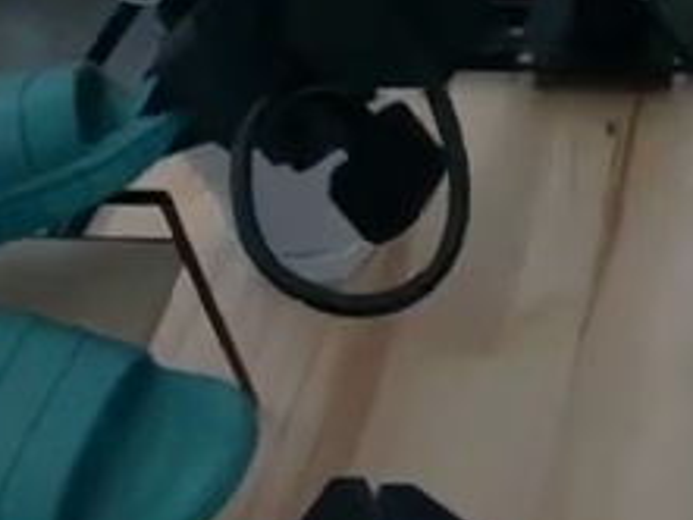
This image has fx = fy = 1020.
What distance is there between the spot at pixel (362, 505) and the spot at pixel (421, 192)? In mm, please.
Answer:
roughly 332 mm
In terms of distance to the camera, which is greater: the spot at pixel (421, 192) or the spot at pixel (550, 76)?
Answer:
I think the spot at pixel (550, 76).
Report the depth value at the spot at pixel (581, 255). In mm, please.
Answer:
The spot at pixel (581, 255) sits about 673 mm away.
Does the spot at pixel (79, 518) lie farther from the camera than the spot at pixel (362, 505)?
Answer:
Yes
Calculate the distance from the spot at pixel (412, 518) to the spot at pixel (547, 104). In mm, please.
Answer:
Best guess: 716 mm.
